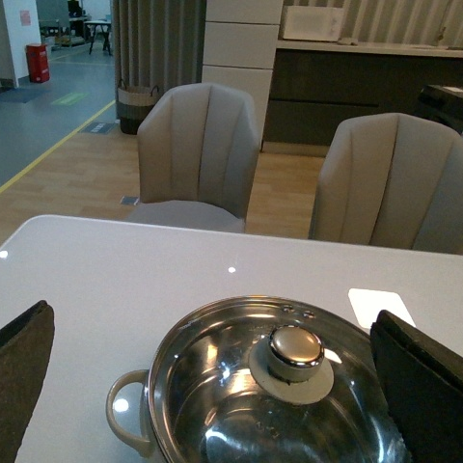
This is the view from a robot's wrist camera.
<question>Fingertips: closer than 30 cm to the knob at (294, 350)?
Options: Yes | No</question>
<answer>Yes</answer>
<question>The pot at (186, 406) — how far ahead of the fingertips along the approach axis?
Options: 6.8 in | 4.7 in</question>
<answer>6.8 in</answer>
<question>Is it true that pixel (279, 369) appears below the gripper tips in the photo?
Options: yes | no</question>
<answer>yes</answer>
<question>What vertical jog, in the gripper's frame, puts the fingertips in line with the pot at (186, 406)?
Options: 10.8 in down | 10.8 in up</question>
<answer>10.8 in down</answer>
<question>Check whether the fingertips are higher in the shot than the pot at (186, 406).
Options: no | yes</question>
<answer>yes</answer>
